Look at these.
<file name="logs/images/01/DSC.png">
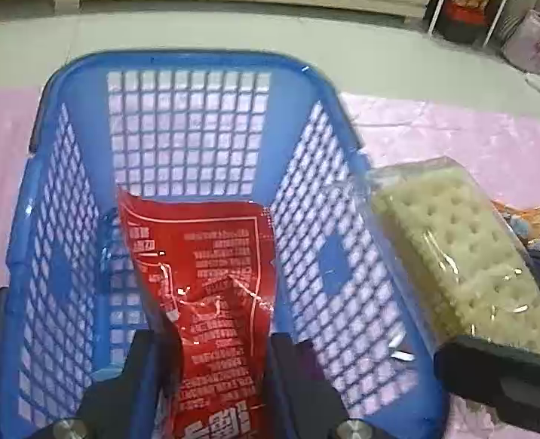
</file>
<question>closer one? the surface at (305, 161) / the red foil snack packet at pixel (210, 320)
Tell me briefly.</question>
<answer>The red foil snack packet at pixel (210, 320).</answer>
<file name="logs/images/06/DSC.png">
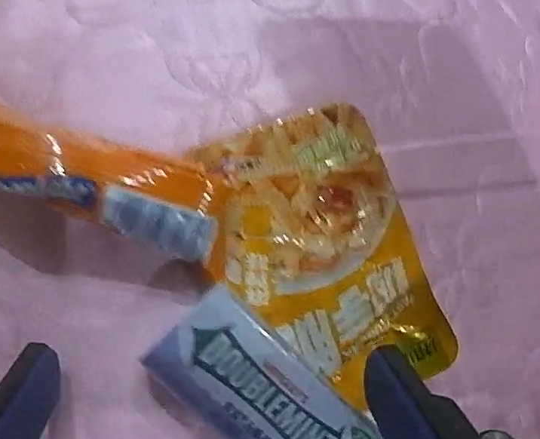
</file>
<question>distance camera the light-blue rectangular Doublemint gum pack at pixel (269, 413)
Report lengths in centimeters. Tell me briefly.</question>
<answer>It's roughly 10.5 cm from the lens.</answer>
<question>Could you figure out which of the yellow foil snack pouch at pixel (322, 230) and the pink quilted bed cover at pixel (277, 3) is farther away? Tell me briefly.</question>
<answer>Looks like the pink quilted bed cover.</answer>
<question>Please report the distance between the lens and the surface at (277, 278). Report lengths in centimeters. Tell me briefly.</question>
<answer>12.1 cm from the camera.</answer>
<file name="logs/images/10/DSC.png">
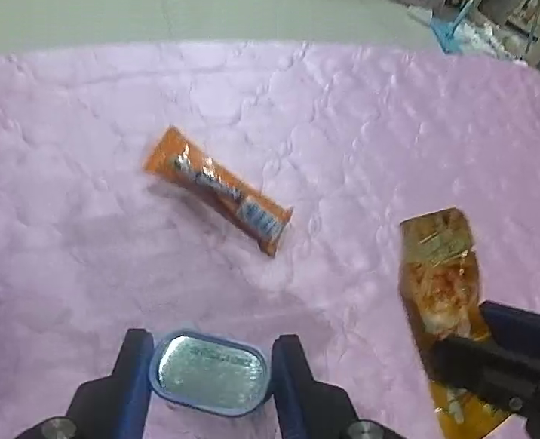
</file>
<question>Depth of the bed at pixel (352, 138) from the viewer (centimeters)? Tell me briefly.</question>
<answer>Close to 39.0 cm.</answer>
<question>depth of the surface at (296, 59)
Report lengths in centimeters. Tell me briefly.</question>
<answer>That's 43.1 cm.</answer>
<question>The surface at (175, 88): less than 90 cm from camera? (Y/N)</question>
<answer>Y</answer>
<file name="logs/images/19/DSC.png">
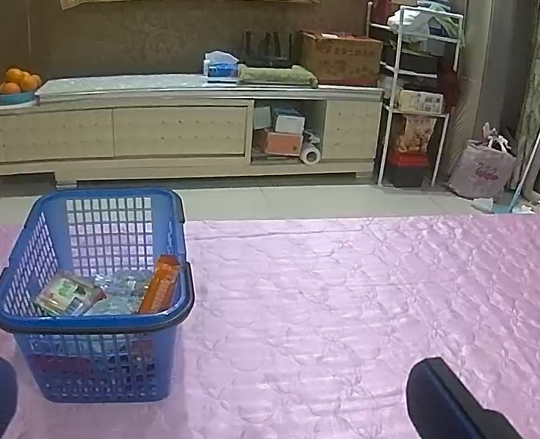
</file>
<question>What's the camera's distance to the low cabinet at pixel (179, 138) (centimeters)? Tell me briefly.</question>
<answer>It's about 174.2 cm away.</answer>
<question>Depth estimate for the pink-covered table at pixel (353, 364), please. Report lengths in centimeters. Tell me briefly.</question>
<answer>49.3 cm or so.</answer>
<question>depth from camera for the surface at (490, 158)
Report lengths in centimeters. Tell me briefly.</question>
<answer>Maybe 191.5 cm.</answer>
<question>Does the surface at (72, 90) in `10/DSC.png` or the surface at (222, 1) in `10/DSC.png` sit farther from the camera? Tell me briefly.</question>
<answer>The surface at (222, 1) in `10/DSC.png`, it's more distant.</answer>
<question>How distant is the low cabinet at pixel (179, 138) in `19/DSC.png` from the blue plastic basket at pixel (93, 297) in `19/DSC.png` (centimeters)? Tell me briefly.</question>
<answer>134.1 cm</answer>
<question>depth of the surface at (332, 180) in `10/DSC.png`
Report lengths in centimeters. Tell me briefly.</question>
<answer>About 35.9 cm from the camera.</answer>
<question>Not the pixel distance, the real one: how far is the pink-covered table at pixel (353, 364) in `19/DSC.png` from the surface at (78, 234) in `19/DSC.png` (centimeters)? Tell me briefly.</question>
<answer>It comes to 37.2 cm.</answer>
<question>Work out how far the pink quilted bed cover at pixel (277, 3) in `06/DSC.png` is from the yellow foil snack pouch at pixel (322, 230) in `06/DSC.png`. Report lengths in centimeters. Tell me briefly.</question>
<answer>About 8.2 cm, straight-line.</answer>
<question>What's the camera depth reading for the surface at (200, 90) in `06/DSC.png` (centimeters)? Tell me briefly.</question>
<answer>The surface at (200, 90) in `06/DSC.png` sits about 13.5 cm away.</answer>
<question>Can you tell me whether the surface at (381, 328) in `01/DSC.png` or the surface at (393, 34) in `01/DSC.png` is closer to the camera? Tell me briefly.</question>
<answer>The nearer one is the surface at (381, 328) in `01/DSC.png`.</answer>
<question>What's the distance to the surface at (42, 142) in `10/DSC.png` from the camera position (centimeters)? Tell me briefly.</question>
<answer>Close to 31.6 cm.</answer>
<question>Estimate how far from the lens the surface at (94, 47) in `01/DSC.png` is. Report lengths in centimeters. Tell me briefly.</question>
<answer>The depth is 120.3 cm.</answer>
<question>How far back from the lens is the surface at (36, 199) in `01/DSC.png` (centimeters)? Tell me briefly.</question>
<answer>Around 20.2 cm.</answer>
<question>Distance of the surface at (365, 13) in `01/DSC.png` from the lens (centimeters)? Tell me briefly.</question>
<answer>The camera is 162.8 cm from the surface at (365, 13) in `01/DSC.png`.</answer>
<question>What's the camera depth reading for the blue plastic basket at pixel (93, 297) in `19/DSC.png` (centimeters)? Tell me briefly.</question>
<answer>Maybe 47.2 cm.</answer>
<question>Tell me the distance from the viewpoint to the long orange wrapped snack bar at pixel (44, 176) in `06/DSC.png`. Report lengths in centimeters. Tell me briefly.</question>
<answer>Close to 10.4 cm.</answer>
